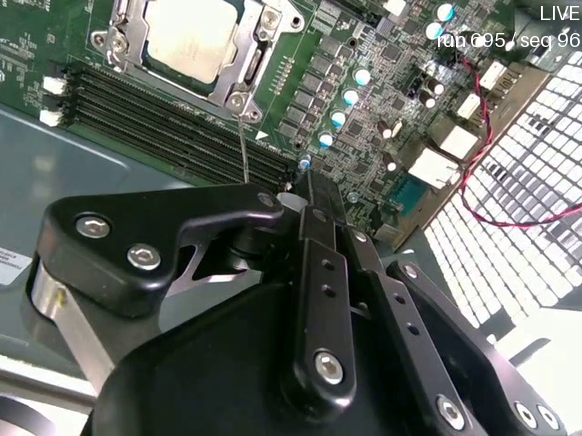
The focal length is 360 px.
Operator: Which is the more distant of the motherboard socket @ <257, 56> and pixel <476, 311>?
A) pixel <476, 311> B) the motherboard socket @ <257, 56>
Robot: B) the motherboard socket @ <257, 56>
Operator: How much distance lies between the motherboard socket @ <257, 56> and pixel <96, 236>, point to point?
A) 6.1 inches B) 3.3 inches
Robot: A) 6.1 inches
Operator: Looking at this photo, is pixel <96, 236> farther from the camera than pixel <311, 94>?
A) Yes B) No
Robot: B) No
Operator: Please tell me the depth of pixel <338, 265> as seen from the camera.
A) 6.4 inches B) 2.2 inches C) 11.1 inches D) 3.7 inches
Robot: D) 3.7 inches
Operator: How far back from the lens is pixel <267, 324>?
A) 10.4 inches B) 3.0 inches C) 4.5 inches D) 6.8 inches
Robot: B) 3.0 inches
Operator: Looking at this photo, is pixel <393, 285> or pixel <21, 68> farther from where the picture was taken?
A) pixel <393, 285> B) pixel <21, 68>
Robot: B) pixel <21, 68>
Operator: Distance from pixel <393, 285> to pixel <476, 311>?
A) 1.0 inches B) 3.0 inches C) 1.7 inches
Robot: B) 3.0 inches
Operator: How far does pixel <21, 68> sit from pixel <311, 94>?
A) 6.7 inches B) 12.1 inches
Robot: A) 6.7 inches
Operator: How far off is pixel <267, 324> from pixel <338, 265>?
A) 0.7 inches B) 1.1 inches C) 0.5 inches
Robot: B) 1.1 inches
